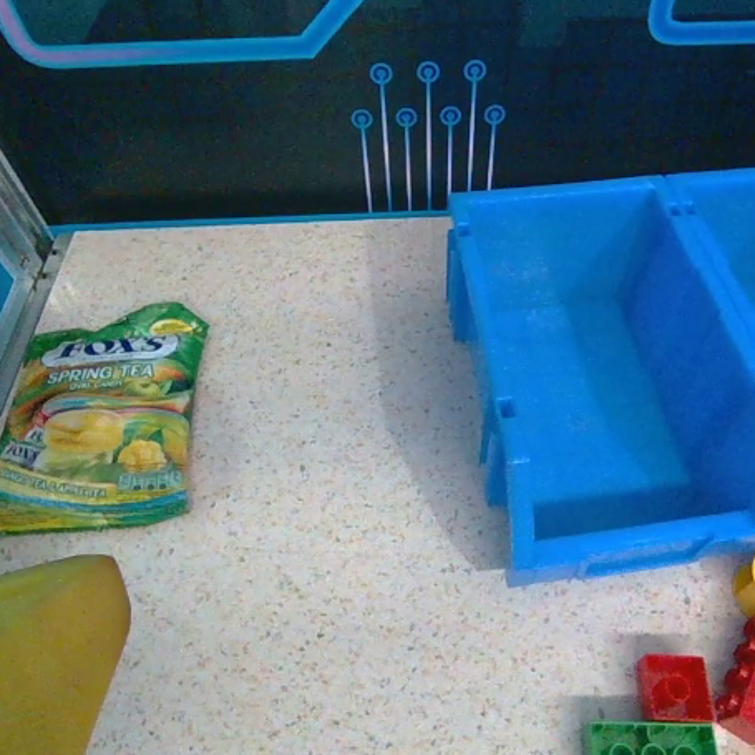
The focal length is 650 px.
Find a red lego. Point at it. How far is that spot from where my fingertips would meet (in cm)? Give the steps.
Where the fingertips would meet: at (443, 593), depth ≈ 9.3 cm
Red lego: at (672, 681), depth ≈ 34.2 cm
Forward = object depth - fingertip depth = 34.2 - 9.3 = 24.9 cm
Right of the fingertips ≈ 12.6 cm
Down from the fingertips ≈ 14.0 cm
Total distance = √(forward² + right² + down²) = √(24.9² + 12.6² + 14.0²) = 31.2 cm
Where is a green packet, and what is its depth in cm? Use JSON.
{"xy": [90, 455], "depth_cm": 41.4}
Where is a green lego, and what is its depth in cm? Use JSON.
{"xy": [646, 730], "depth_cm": 32.9}
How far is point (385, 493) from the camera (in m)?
0.427
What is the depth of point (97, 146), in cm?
54.0
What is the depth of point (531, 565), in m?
0.346
